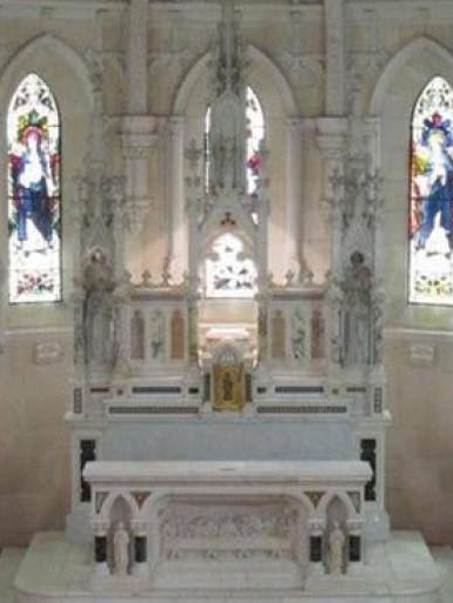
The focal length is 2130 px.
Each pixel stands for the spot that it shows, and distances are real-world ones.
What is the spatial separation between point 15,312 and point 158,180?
239 centimetres

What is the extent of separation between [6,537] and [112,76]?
18.9 feet

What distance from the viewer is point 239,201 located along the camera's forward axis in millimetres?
23927

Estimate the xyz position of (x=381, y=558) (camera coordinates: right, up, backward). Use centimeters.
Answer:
(174, -288, -2378)

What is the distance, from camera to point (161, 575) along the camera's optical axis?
22.6m

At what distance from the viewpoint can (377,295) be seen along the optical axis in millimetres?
24104

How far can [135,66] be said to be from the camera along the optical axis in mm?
25769

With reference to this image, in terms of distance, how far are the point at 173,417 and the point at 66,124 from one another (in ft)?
14.3

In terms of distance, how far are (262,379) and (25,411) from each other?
11.5 feet

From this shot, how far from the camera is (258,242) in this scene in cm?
2402

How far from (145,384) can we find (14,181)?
350cm

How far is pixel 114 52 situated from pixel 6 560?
20.7 feet

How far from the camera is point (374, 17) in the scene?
25.8 metres

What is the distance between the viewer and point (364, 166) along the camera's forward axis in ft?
83.0

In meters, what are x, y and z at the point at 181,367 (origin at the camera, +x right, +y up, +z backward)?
(-0.51, -0.75, -24.30)

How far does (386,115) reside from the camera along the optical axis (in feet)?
86.0

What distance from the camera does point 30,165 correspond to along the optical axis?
1029 inches

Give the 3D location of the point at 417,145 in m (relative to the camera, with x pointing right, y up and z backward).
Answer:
(2.36, 1.94, -26.31)
